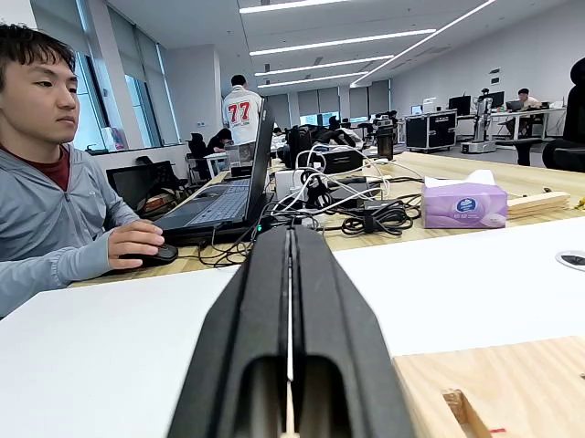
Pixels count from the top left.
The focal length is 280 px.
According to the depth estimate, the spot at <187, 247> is 56.6 centimetres from the camera.
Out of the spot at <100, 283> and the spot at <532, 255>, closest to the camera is the spot at <532, 255>.
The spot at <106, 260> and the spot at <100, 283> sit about 3.9 centimetres from each other.
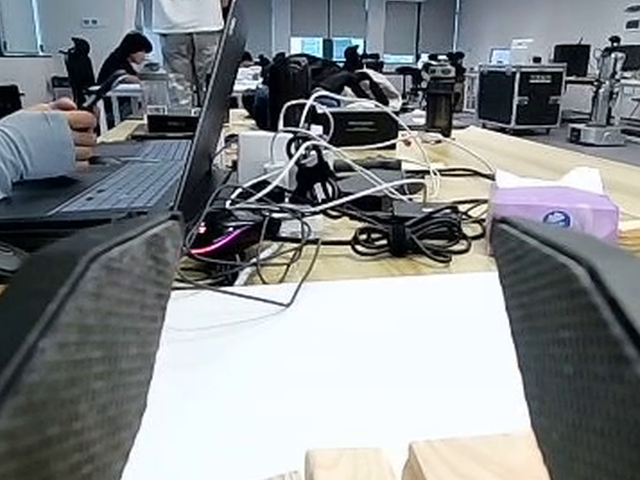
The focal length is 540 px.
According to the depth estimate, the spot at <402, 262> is 57.5 centimetres from the camera.
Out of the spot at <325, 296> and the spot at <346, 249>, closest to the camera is the spot at <325, 296>.
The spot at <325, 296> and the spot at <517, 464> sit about 26.3 centimetres from each other.
